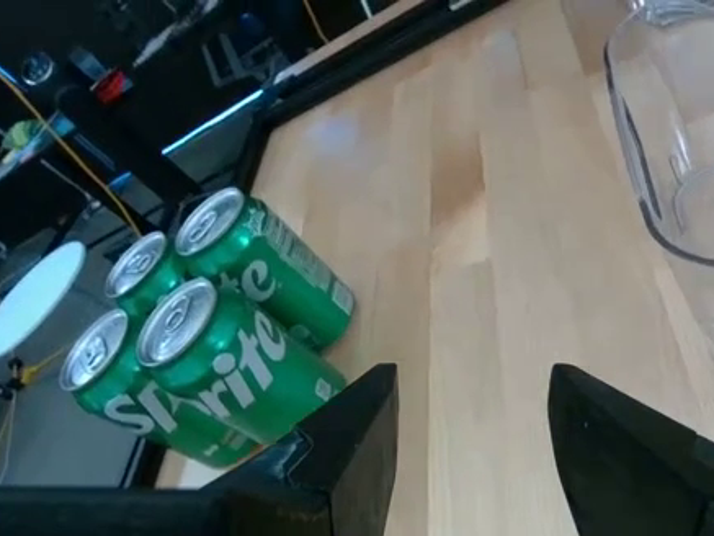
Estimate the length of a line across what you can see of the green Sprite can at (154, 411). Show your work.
Real size ≈ 11.6 cm
Edge pixels: (80, 336), (207, 465)
Apparent size = √((207 - 80)² + (465 - 336)²) = 181 px
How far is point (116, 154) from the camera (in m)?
2.115
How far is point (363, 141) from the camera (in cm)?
55.1
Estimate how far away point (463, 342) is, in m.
0.328
